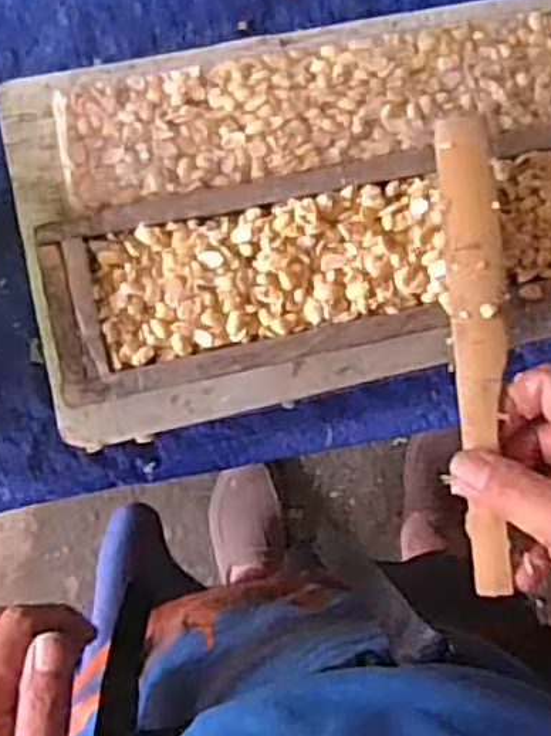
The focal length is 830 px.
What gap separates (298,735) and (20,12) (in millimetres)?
384

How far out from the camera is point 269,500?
4.183 feet

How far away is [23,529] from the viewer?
1.293m

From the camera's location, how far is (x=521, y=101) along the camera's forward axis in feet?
1.335

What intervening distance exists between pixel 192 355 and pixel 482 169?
6.37 inches

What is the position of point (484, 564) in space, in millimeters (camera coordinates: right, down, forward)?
(97, 89, 393)

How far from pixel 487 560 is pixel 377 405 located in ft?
0.344

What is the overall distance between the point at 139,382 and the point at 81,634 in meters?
0.138

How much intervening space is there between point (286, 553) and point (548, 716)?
2.924 ft

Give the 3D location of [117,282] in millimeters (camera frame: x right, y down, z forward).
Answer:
(-74, -42, 387)

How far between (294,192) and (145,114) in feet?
0.267

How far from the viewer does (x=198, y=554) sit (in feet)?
4.221

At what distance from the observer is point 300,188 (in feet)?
1.300

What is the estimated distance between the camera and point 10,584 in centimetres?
129.1

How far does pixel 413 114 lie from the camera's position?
1.314 ft

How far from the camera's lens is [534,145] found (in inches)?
16.01

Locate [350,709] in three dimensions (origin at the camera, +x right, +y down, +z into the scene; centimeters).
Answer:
(3.2, 14.0, 36.5)

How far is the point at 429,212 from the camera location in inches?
15.63
